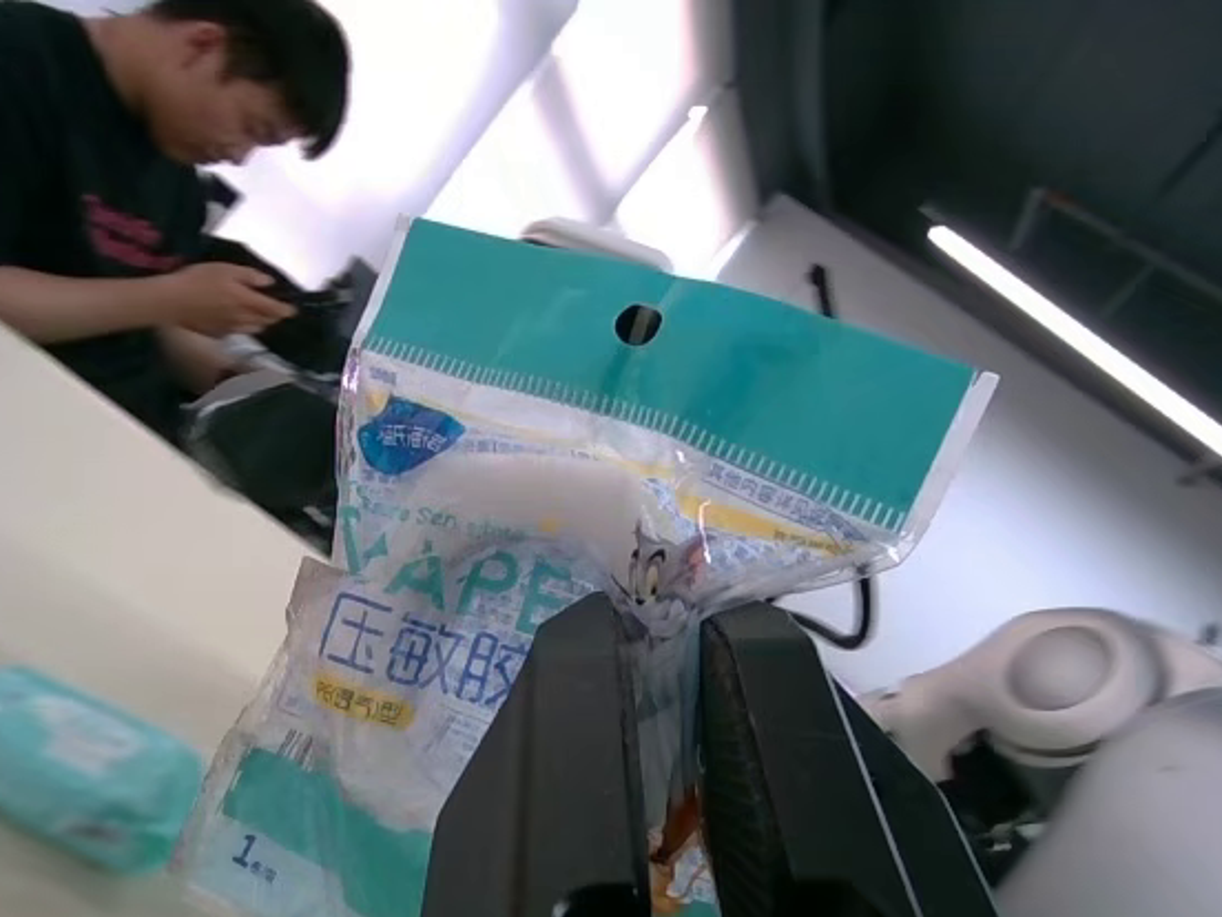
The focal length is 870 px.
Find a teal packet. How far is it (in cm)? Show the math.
Position in the image: (74, 769)
Edges: (21, 825), (85, 696)
Span in the image = sqrt((85 - 21)^2 + (825 - 696)^2) = 144 px
Real span: about 4.6 cm
Distance = focal length * real span / span in the image = 870 * 4.6 / 144 = 27.8 cm
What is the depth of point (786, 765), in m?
0.07
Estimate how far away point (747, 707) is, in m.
0.07
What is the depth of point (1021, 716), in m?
0.31
